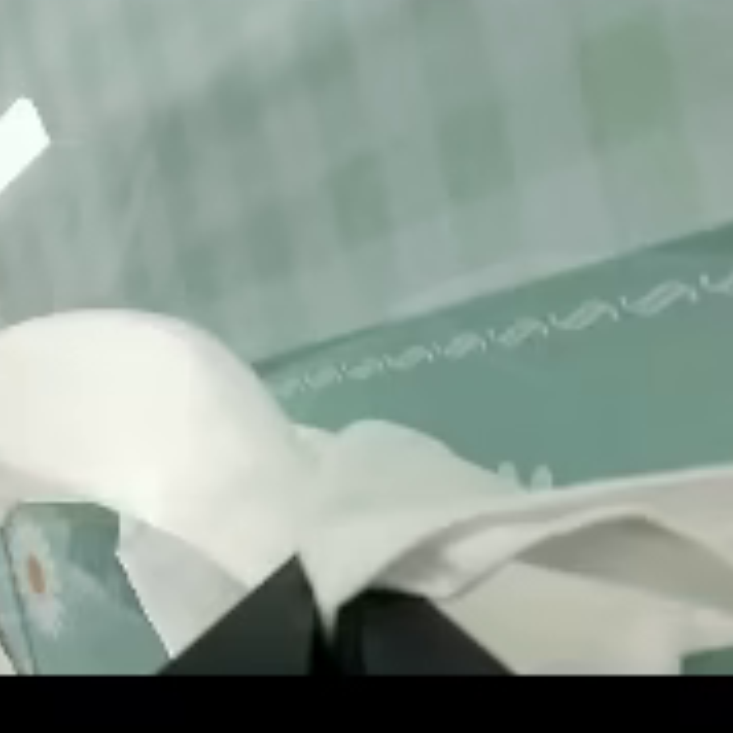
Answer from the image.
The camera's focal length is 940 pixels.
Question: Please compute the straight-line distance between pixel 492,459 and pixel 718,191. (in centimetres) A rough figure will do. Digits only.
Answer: 16

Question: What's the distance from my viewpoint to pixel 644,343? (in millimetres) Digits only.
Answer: 375

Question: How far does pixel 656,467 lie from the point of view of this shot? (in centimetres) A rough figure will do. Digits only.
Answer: 38

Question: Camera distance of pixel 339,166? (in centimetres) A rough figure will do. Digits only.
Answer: 49

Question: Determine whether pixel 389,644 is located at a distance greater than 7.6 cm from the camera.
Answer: yep

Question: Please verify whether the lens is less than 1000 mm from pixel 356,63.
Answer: yep

